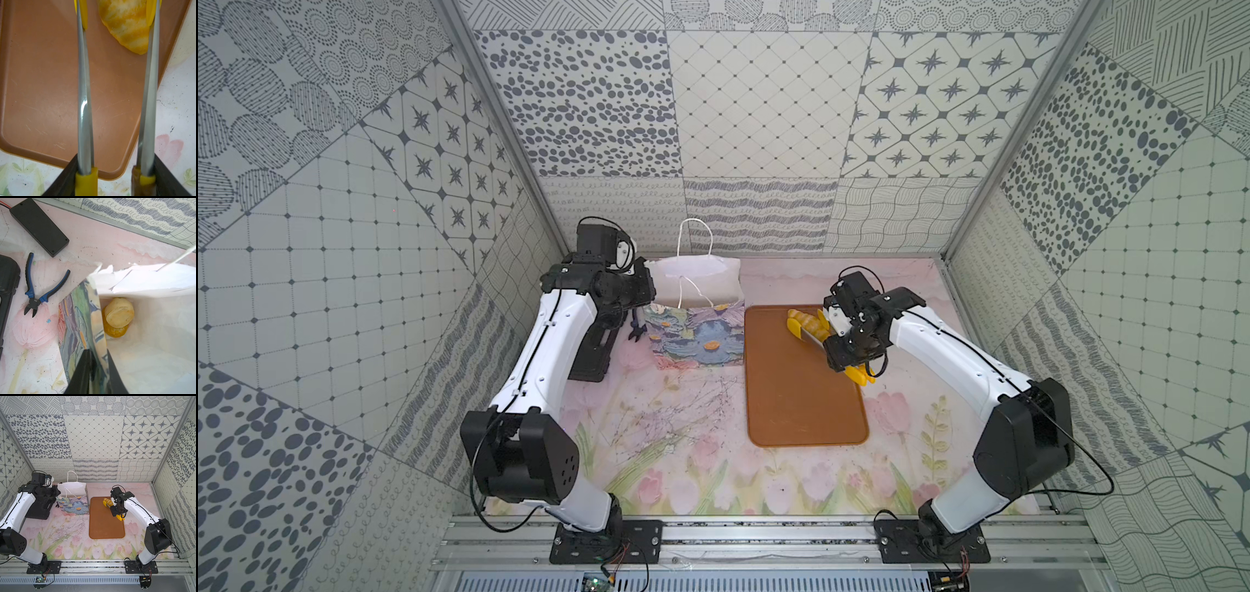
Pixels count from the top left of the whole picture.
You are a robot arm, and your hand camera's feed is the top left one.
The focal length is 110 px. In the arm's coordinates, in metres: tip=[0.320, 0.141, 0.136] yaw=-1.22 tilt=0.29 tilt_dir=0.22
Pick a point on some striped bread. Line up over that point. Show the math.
Striped bread: at (126, 25)
Going straight down, the gripper lands at: (112, 112)
Error right in the image ~ 0.018 m
Error up in the image ~ 0.129 m
Image right, in the arm's axes = (cos(yaw), sin(yaw)) = (cos(-1.22), sin(-1.22)) = (0.344, -0.939)
Image up, in the arm's axes = (-sin(yaw), cos(yaw)) = (0.939, 0.344)
Move = error right * image right + error up * image up = 0.018 * (0.344, -0.939) + 0.129 * (0.939, 0.344) = (0.127, 0.027) m
Goal = tip + move = (0.320, 0.141) + (0.127, 0.027) = (0.447, 0.168) m
Length of the move = sqrt(0.127**2 + 0.027**2) = 0.130 m
Lined up already (within 0.02 m)? 0.130 >= 0.02, so no
